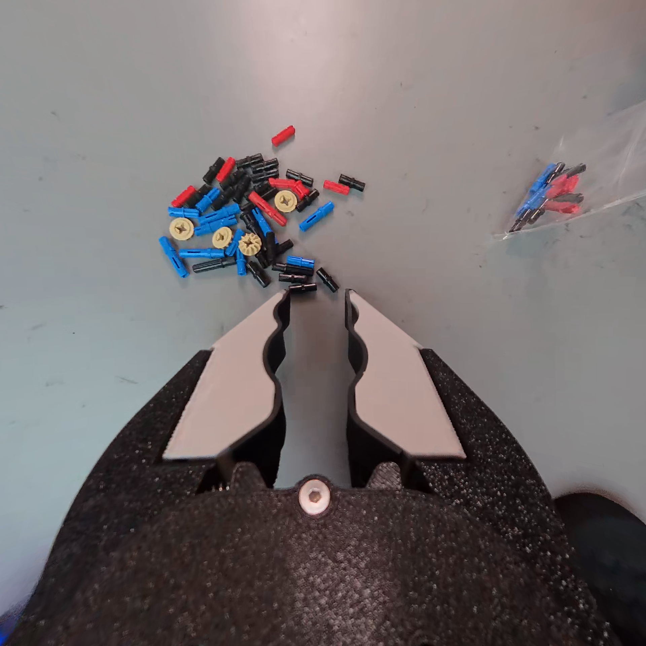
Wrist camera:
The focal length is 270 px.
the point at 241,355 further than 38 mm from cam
Yes
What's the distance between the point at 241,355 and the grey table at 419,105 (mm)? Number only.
193
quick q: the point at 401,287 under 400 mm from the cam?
Yes
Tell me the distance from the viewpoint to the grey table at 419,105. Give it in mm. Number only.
174
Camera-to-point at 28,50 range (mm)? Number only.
149
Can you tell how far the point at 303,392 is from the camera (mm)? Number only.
157
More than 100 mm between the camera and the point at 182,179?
Yes
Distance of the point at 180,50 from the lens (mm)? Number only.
159
